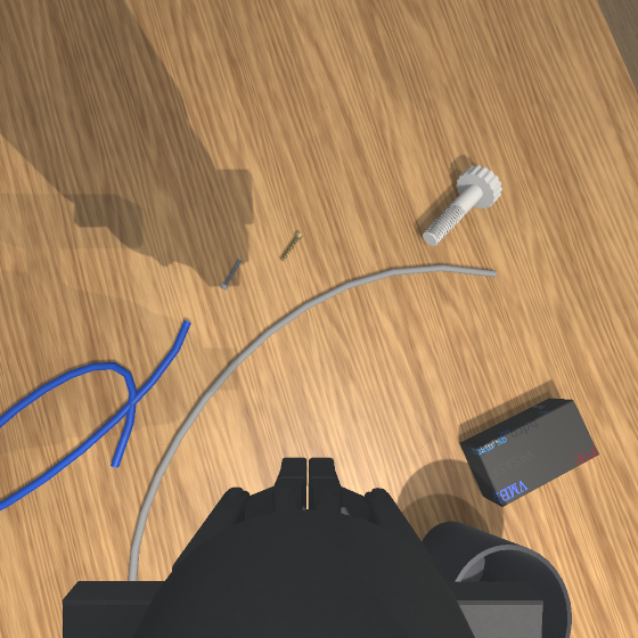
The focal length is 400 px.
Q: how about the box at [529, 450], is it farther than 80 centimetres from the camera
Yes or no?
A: no
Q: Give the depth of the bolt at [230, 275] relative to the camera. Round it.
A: 33 centimetres
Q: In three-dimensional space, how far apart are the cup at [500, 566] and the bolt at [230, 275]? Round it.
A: 31 centimetres
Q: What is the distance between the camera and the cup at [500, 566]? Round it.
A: 31 centimetres
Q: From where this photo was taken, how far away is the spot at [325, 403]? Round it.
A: 33 centimetres
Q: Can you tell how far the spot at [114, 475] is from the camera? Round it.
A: 31 centimetres
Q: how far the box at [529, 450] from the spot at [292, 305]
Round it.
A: 22 centimetres
